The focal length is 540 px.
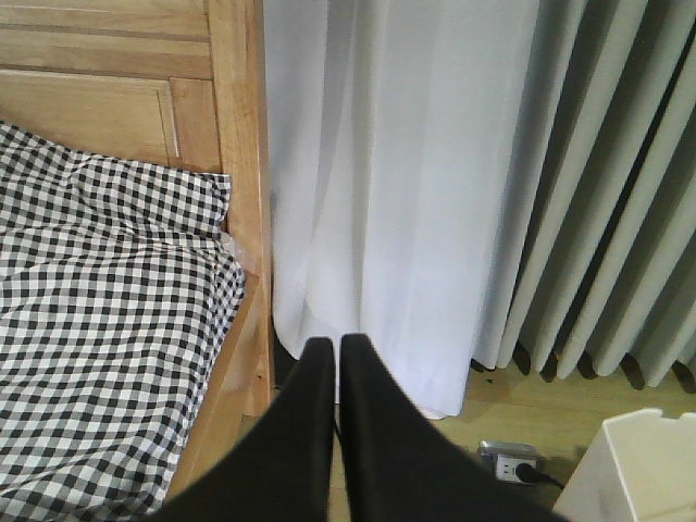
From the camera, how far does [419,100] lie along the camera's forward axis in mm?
869

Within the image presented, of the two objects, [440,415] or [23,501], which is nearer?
[23,501]

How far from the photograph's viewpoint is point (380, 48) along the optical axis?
78.4 centimetres

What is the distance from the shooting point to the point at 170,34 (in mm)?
747

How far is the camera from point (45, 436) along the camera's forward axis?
1.775 ft

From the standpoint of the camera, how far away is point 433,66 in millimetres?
848

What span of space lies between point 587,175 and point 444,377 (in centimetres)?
49.5

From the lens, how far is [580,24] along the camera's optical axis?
2.879 feet

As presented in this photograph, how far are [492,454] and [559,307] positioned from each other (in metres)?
0.348

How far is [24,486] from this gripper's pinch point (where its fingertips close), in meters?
0.537

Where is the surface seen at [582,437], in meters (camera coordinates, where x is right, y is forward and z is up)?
(0.547, 1.204, -0.442)

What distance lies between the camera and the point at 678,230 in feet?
3.480

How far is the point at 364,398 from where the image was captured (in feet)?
0.293

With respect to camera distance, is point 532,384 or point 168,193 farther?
point 532,384

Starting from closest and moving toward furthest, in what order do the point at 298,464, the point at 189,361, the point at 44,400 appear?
the point at 298,464 → the point at 44,400 → the point at 189,361

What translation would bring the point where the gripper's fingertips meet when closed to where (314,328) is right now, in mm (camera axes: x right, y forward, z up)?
(-40, 921, -146)

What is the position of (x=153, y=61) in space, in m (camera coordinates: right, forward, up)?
(-0.258, 0.772, 0.252)

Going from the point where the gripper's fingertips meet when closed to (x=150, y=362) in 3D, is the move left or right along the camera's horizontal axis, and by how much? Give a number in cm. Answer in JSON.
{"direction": "left", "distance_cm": 21.5}

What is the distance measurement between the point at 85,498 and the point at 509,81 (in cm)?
77.4

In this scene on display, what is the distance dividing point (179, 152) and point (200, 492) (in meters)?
0.843

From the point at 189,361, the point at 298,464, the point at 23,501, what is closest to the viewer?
the point at 298,464

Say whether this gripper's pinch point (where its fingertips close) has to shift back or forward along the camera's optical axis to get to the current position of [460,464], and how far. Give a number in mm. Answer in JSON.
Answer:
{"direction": "back", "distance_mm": 50}

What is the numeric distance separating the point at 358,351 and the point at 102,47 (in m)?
0.792

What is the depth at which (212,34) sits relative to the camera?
740mm

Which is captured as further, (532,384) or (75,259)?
(532,384)

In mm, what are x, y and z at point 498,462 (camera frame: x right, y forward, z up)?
(333, 1107, -458)

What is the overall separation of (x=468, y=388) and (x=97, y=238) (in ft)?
3.028
